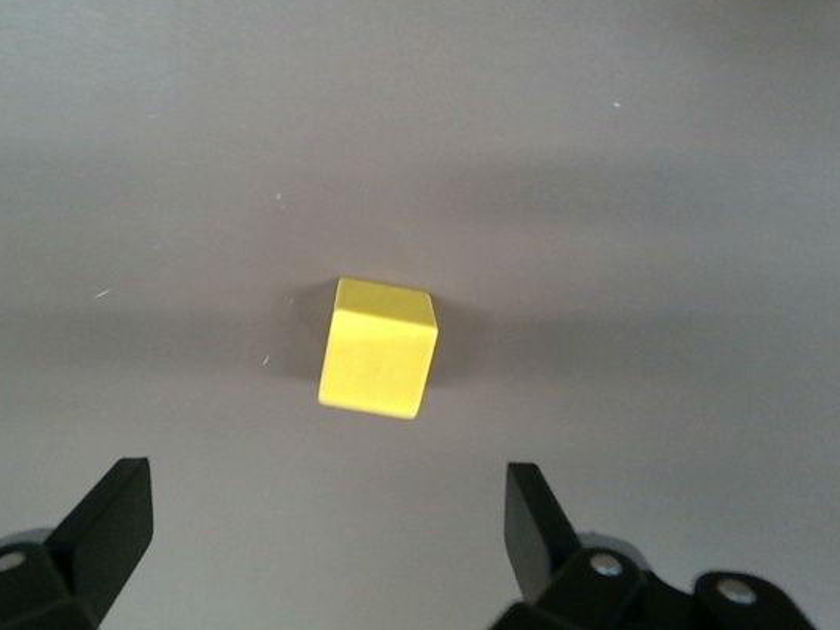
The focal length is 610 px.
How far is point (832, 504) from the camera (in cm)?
36.6
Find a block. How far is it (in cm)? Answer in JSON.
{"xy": [378, 346], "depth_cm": 28.4}
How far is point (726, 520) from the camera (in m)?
0.37
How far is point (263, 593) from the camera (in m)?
0.39
